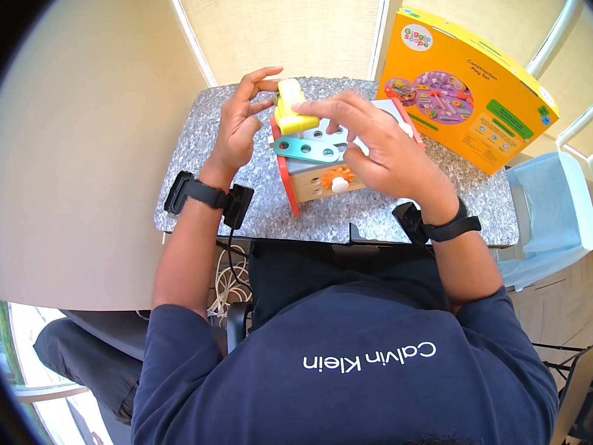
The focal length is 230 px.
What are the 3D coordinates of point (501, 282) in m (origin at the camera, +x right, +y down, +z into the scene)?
(0.307, 0.091, 0.230)

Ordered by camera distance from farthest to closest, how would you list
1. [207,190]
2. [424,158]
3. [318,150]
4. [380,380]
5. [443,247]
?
[318,150] > [207,190] > [443,247] > [424,158] > [380,380]

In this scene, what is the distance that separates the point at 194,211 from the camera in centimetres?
28.9

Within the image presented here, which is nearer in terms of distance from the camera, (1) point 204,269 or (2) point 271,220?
(1) point 204,269

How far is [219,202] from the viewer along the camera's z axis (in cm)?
30.8

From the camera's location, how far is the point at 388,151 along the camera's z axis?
189 mm

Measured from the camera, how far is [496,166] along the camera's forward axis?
40.3 cm

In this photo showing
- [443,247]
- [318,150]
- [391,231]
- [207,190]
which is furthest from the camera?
[391,231]

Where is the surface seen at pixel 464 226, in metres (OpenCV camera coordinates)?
(0.189, 0.004, 0.207)

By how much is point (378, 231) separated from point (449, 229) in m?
0.225

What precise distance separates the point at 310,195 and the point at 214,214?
17.3 cm

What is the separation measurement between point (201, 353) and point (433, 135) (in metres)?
0.663

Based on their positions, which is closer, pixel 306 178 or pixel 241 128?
pixel 241 128

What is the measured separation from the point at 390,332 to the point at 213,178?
28.8 centimetres

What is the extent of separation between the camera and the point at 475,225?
19.4cm

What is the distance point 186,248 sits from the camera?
0.286m

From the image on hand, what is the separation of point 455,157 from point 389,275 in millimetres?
358

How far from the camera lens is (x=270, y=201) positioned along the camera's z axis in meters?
0.487

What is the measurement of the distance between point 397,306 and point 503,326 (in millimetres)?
162

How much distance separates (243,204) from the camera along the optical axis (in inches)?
13.61

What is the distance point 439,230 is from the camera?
232mm

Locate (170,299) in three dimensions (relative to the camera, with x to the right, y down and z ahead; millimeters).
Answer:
(-186, 109, 281)

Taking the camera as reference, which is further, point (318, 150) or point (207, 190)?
point (318, 150)
